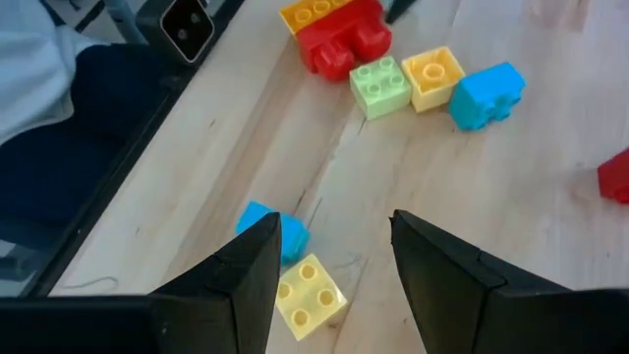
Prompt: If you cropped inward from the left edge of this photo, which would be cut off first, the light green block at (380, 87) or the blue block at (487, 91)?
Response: the light green block

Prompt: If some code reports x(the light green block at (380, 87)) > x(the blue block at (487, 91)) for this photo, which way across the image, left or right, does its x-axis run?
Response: left

